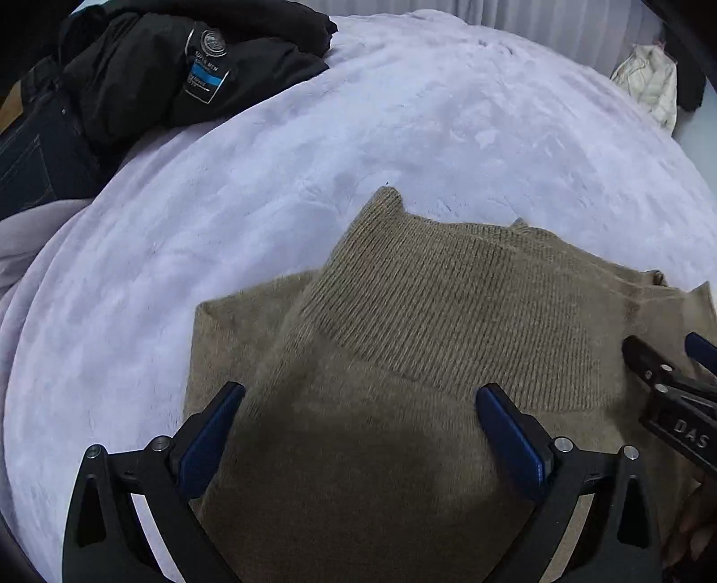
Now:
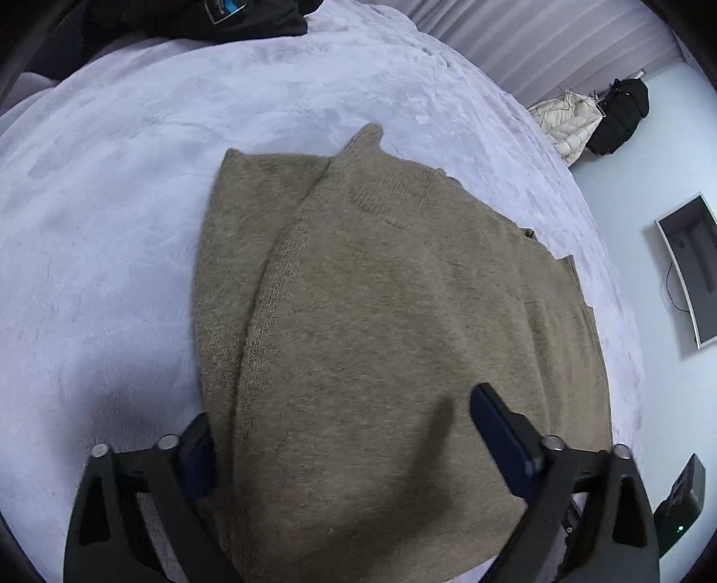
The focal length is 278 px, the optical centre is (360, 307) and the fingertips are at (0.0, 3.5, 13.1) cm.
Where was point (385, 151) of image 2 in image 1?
[425, 217]
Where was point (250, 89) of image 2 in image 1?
[250, 175]
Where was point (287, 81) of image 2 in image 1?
[296, 146]
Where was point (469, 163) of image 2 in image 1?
[567, 187]
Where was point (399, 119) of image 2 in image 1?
[451, 149]
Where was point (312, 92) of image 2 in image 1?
[323, 152]
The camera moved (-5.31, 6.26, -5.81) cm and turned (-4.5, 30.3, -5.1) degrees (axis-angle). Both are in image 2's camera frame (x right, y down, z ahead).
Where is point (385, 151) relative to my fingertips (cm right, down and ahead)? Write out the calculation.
Same point in image 1: (425, 217)
Lens distortion: significant, but it mostly cancels in the depth
Without the rotation = (425, 217) rotated by (4.5, -30.3, 5.1) degrees = (283, 190)
Parallax in x = 283 - 385 = -102 px
Pixels from centre = 283 - 360 = -77 px
Depth = (focal length · move right - pixels from centre · move ahead) / parallax = (278 · (-5.31) - (-77) · (-5.81)) / (-102) = (-1476.18 - 447.37) / (-102) = -1923.55 / (-102) = 18.9 cm
Right of the camera ≈ 2.0 cm
Down from the camera ≈ -12.0 cm
Offset = (right, down, depth) - fingertips = (2.0, -12.0, 18.9) - (0.0, 3.5, 13.1) = (2.0, -15.5, 5.8) cm
If I closed now, would that point be between the fingertips? no
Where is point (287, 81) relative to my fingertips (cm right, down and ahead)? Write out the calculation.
Same point in image 1: (296, 146)
Lens distortion: too large to triangulate
Depth ≈ 18.3 cm
Right of the camera ≈ -6.6 cm
Down from the camera ≈ -20.3 cm
Offset = (right, down, depth) - fingertips = (-6.6, -20.3, 18.3) - (0.0, 3.5, 13.1) = (-6.6, -23.8, 5.2) cm
If I closed now, would that point be between the fingertips? no
